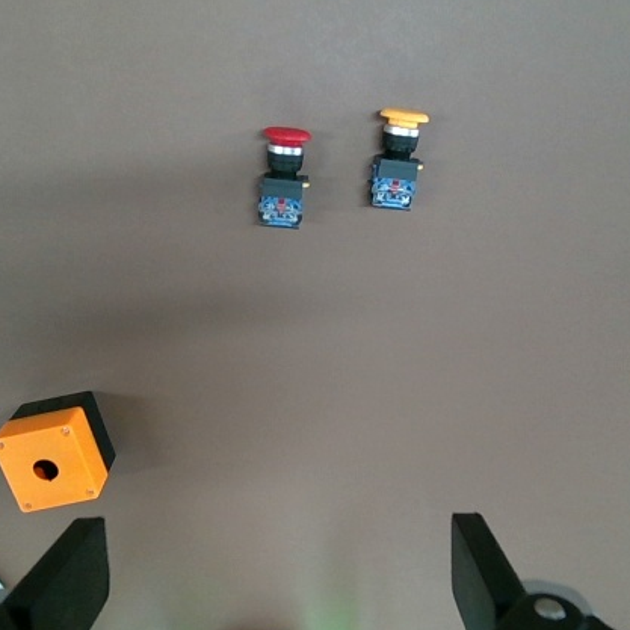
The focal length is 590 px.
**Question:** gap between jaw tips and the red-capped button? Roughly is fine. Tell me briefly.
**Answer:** Close to 35 centimetres.

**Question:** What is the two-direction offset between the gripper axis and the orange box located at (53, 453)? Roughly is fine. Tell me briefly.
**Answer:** Go 21 centimetres left and 10 centimetres down.

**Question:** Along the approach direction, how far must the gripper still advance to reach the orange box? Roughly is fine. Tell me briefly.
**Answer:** Roughly 33 centimetres ahead of the tips.

